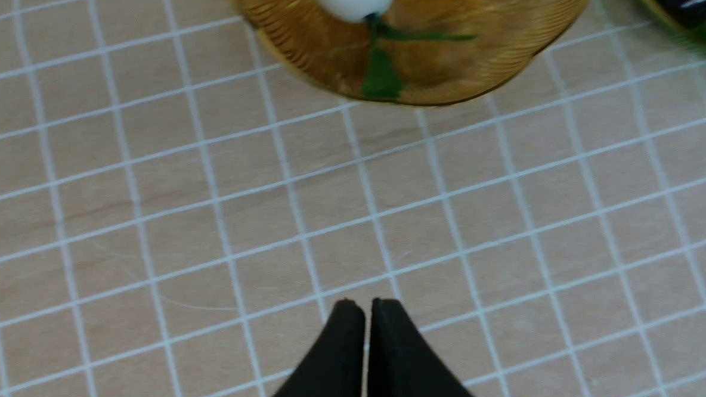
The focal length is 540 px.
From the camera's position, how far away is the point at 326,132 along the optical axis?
0.358 metres

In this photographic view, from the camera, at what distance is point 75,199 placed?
345mm

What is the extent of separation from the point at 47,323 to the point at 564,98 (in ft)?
1.191

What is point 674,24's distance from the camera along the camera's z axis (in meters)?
0.351

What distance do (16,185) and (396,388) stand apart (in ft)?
1.138

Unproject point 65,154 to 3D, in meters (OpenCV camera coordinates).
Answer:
(-0.185, -0.029, 0.350)

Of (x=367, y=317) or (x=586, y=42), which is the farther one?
(x=586, y=42)

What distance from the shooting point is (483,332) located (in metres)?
0.339

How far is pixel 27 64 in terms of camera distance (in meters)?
0.360

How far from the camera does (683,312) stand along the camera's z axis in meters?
0.343

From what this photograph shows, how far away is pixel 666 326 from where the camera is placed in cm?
34.1

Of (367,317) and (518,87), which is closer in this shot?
(367,317)

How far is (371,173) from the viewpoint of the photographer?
35.4cm

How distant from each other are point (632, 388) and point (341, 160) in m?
0.231

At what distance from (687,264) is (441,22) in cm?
22.8

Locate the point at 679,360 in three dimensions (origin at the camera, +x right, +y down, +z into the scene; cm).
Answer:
(20.4, 10.2, 33.6)

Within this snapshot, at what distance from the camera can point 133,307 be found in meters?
0.334

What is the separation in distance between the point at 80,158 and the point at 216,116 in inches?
3.55

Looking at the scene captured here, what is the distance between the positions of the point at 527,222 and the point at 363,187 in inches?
4.32

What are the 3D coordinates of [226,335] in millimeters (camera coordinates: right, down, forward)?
(-78, 85, 333)
